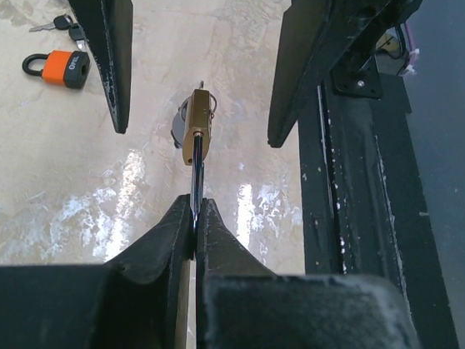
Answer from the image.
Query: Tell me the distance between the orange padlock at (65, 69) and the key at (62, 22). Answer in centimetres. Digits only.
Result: 9.5
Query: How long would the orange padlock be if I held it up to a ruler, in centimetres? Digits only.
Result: 7.4
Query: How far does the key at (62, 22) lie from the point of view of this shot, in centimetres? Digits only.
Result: 41.5
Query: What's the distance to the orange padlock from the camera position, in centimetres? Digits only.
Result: 36.4
